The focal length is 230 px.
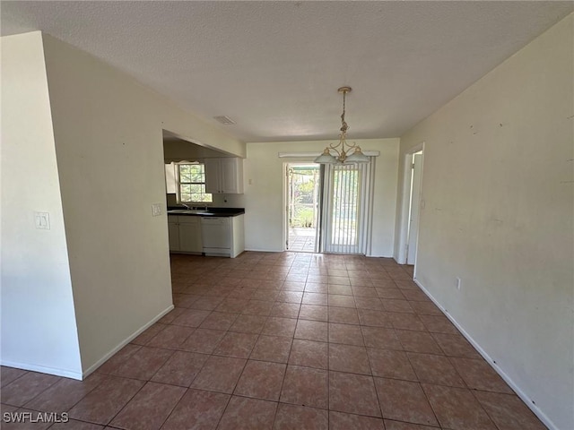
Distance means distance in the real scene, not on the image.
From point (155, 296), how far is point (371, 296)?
2.43 meters

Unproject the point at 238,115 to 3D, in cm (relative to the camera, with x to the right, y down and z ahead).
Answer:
(-59, -121, 283)

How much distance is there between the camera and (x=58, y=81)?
1.43 m

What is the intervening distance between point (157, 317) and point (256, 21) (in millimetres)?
2604

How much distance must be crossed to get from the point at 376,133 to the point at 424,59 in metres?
2.28

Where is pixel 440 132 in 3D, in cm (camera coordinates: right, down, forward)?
(172, -93, 261)

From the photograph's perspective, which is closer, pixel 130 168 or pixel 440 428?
pixel 440 428

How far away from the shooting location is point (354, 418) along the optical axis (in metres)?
1.37

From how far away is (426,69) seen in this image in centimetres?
175

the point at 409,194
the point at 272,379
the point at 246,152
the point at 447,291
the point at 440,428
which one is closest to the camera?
the point at 440,428

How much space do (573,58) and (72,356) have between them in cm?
351

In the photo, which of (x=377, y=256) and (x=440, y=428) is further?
(x=377, y=256)

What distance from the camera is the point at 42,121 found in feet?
4.61

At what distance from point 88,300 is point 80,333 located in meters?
0.22

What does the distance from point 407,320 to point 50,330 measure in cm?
298

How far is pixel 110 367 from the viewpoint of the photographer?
68.5 inches

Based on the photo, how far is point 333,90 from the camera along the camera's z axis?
2109 mm

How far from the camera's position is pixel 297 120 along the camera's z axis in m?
3.05

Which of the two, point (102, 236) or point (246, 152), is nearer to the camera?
point (102, 236)

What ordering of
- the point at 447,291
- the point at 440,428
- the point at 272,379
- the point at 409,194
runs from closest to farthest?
the point at 440,428 < the point at 272,379 < the point at 447,291 < the point at 409,194

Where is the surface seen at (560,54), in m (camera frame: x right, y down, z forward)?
(1.49, -0.88, 1.27)

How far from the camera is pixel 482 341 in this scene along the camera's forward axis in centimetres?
187

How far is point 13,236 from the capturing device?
1581 mm
